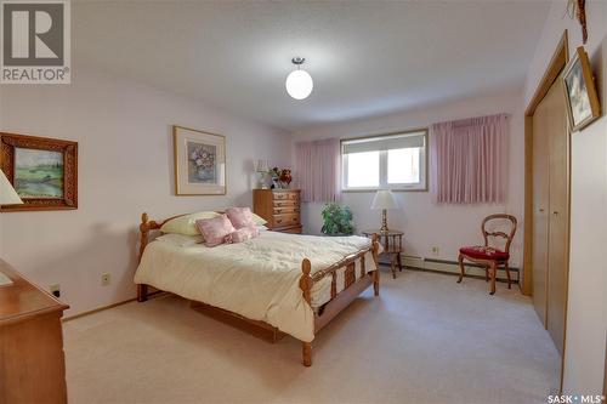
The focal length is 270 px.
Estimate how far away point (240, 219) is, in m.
3.607
